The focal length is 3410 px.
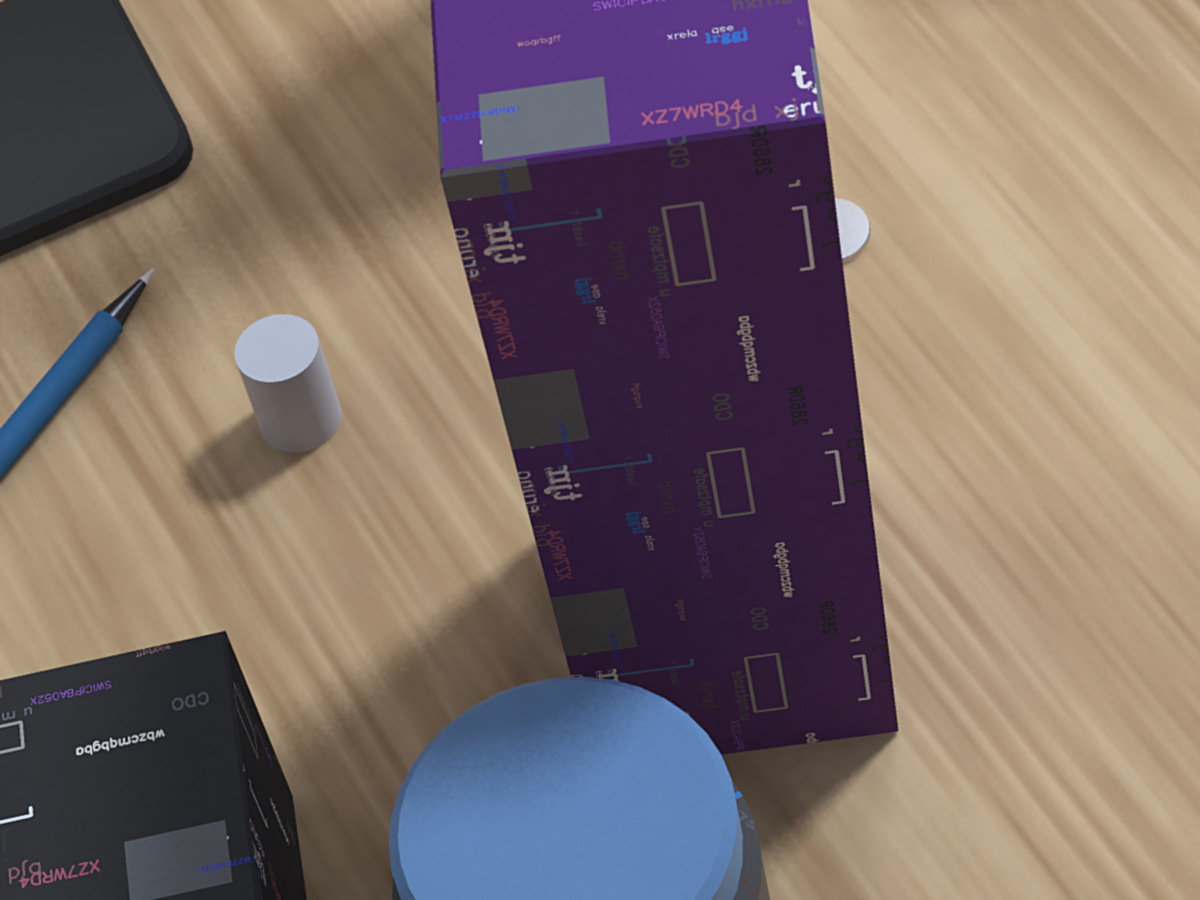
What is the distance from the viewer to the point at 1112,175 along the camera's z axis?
0.798 metres

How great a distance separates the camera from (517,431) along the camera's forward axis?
623 mm

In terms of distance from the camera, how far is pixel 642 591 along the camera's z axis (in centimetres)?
66.7

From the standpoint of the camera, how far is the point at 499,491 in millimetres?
768

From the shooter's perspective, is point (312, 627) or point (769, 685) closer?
point (769, 685)

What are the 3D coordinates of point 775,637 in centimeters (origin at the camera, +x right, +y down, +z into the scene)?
(3.5, 3.8, 68.4)

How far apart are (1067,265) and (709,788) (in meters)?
0.224

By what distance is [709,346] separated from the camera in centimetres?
60.7

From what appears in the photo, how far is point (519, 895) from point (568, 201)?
0.403ft

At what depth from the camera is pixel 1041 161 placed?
80.3cm

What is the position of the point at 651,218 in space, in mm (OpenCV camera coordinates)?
(9, -39, 578)

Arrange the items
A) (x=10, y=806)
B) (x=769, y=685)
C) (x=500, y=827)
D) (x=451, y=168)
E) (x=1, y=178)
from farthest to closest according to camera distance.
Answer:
(x=1, y=178)
(x=769, y=685)
(x=10, y=806)
(x=500, y=827)
(x=451, y=168)

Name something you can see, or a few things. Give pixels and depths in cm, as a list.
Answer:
- cap [288,383]: 76.1 cm

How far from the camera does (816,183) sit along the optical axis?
0.573 m

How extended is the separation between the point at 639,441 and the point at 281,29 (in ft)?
0.889

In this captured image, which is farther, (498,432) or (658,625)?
(498,432)

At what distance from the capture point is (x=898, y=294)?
30.93 inches

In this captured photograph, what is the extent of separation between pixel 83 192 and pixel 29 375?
0.165ft
